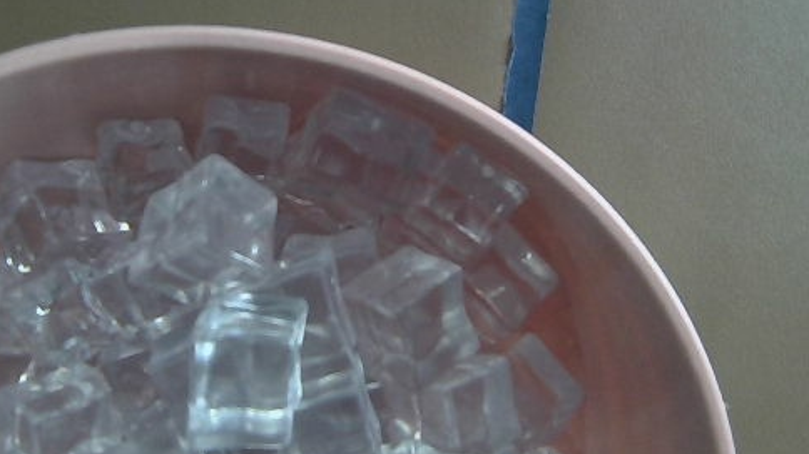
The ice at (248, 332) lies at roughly 16 centimeters from the camera.
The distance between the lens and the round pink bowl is 17 centimeters.
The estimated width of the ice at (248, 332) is 2 centimeters.
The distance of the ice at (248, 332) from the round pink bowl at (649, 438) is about 9 centimeters.
